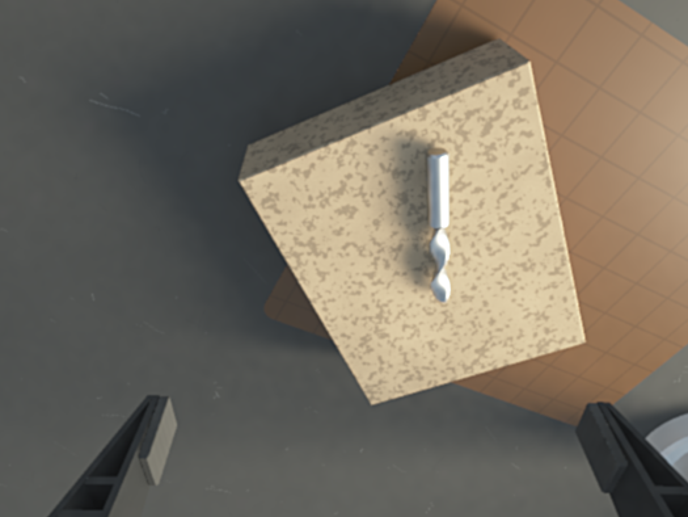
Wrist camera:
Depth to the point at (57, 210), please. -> 11.6 inches
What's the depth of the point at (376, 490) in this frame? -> 19.0 inches
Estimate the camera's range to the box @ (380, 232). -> 10.3 inches
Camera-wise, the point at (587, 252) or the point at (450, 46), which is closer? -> the point at (450, 46)
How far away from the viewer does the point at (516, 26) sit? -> 9.7 inches
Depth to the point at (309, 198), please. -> 9.8 inches
